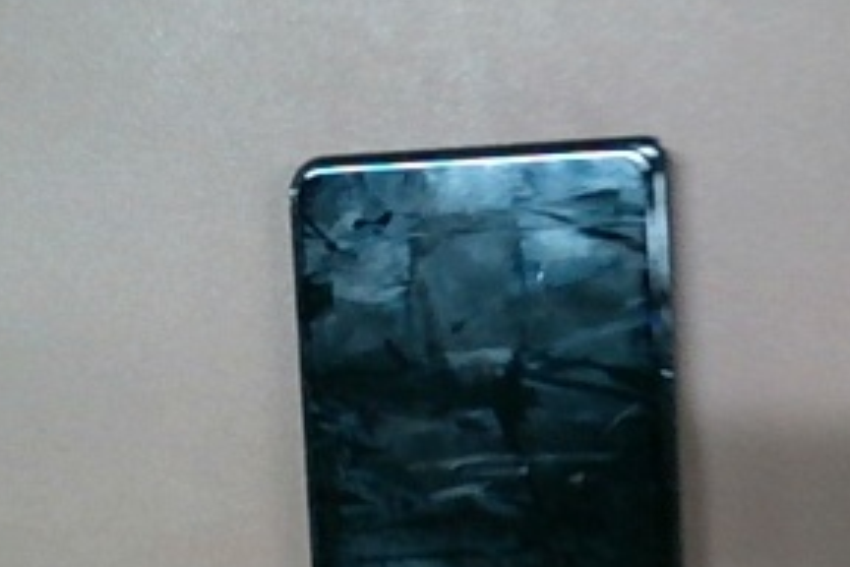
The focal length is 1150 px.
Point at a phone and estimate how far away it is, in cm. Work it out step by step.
Location: (485, 287)
Endpoints: (314, 562), (677, 549)
Size in pixels = sqrt((677 - 314)^2 + (562 - 549)^2) = 363 px
Physical size: about 7.1 cm
Distance = focal length * physical size / size in pixels = 1150 * 7.1 / 363 = 22.5 cm
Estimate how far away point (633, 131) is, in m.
0.218
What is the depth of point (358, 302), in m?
0.218
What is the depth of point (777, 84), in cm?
21.4
